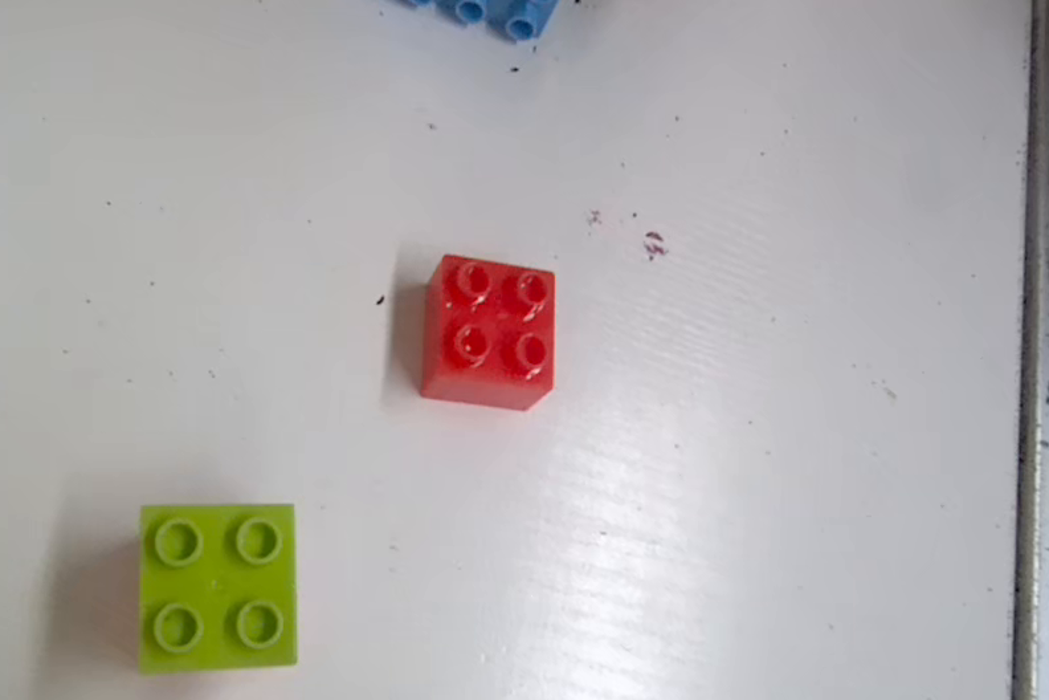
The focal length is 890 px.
If the photo were flipped horizontally, which side would the lime brick near (217, 590) be on, right or left?
(A) right
(B) left
=> A
Which side of the red brick near (490, 332), right or left in the camera view, faces away from the lime brick near (217, 590)?
(A) right
(B) left
=> A
